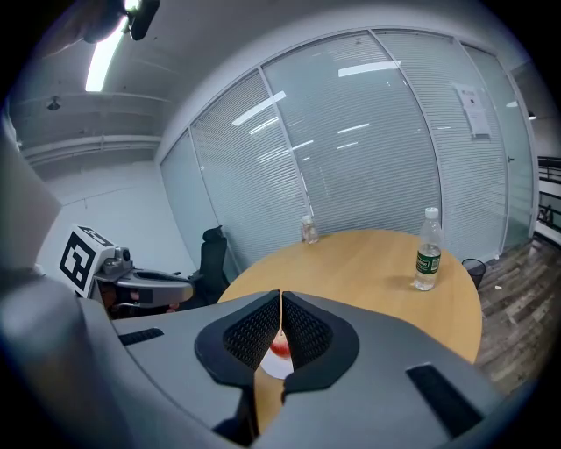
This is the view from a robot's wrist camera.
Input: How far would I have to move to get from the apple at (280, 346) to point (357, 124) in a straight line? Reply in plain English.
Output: The Euclidean distance from the apple at (280, 346) to point (357, 124) measures 1184 millimeters.
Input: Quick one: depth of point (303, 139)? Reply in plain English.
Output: Along the camera's viewing axis, point (303, 139) is 881 millimeters out.
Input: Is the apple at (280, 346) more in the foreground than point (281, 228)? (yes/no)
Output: yes
